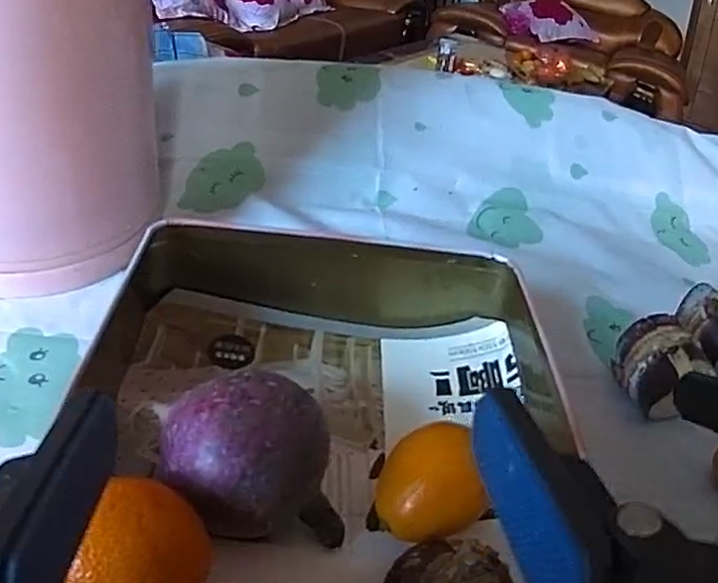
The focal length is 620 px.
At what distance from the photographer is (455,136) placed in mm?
404

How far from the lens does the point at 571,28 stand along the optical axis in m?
3.124

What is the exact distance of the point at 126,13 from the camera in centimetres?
23.8

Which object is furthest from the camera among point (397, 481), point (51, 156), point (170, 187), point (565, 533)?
point (170, 187)

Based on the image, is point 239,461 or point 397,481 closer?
point 239,461

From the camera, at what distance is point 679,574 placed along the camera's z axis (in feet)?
0.214

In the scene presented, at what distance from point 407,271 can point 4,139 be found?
180 mm

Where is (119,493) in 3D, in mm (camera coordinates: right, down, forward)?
(-56, 49, 134)

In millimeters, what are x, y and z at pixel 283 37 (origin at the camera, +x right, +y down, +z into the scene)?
(-302, -1055, 2401)

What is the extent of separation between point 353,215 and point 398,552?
0.218 metres

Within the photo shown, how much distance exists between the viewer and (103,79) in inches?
9.47

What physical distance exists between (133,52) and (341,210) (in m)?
0.156

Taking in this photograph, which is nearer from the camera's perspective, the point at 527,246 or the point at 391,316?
the point at 391,316

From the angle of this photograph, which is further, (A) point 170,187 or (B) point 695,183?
(B) point 695,183

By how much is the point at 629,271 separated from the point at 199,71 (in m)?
0.308

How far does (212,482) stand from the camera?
0.500ft

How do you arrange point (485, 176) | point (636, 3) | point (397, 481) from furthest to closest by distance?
point (636, 3)
point (485, 176)
point (397, 481)

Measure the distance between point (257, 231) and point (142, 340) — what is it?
65 millimetres

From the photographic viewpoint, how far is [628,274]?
1.137ft

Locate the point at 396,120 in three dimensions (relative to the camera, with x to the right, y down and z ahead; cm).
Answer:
(2.6, -11.3, 40.0)

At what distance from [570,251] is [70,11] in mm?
302

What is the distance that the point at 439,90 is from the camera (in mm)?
414

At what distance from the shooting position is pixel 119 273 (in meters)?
0.285
